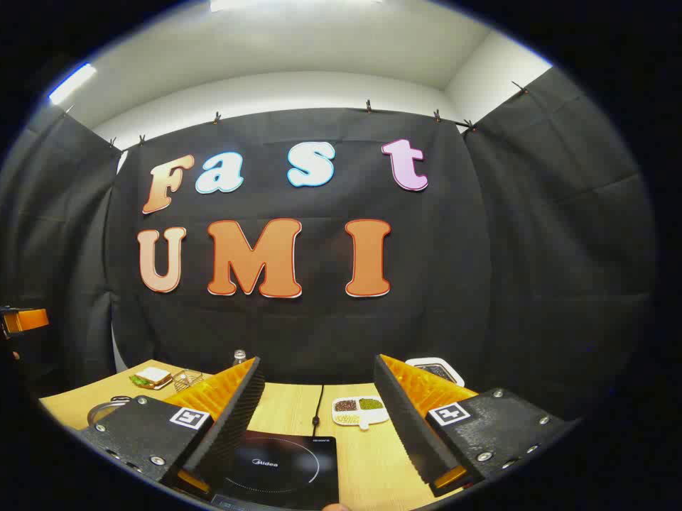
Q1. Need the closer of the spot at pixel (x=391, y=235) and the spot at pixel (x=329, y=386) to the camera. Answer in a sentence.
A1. The spot at pixel (x=329, y=386) sits closer.

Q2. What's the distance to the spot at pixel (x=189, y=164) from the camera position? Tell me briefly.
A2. Around 0.790 meters.

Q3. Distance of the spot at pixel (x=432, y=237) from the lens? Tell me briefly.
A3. Around 0.860 meters.

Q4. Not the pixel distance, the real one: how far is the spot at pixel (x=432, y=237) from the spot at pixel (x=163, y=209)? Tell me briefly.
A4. Just about 1.170 meters.

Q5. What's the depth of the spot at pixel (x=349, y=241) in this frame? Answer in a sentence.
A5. I'd say 0.837 meters.

